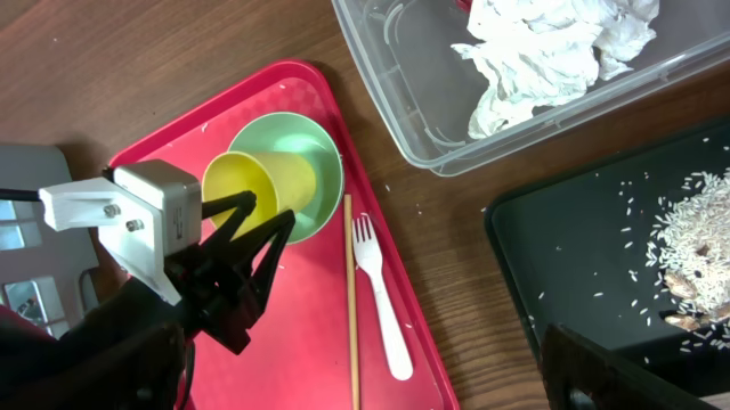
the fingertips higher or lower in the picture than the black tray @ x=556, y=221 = lower
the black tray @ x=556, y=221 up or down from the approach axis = down
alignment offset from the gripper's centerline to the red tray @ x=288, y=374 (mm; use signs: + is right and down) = (-78, +250)
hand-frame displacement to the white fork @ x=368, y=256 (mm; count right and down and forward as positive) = (+6, +121, +228)
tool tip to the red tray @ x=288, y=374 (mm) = 332
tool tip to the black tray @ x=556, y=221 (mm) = 283
